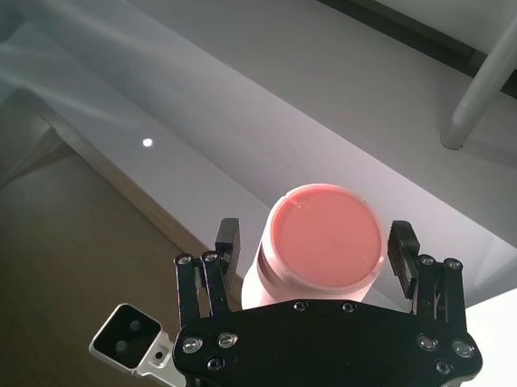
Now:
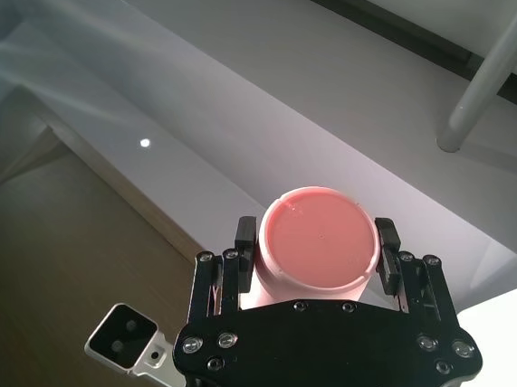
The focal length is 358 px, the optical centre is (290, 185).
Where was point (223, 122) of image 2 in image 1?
[224, 121]
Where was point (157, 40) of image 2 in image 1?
[158, 39]
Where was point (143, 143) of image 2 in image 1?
[145, 143]
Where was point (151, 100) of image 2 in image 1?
[153, 100]
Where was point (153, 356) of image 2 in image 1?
[157, 356]
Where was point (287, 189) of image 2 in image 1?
[291, 186]
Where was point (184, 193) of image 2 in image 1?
[186, 193]
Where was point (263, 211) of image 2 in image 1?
[268, 208]
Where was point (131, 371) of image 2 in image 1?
[136, 371]
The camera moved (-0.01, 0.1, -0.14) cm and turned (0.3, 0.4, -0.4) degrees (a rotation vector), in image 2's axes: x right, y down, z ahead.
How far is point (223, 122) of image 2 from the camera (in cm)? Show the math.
Same point in image 1: (224, 121)
Lens distortion: small
Without the rotation = (224, 121) rotated by (-0.3, -0.4, 0.4) degrees = (222, 122)
Shift in x = 222 - 223 = -1 px, too small to triangulate
Depth ~ 103.2 cm
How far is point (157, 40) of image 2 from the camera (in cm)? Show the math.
Same point in image 1: (158, 39)
Lens distortion: small
Without the rotation = (158, 39) rotated by (-0.3, -0.4, 0.4) degrees = (156, 40)
Shift in x = 156 - 157 = -1 px, too small to triangulate
Depth ~ 98.3 cm
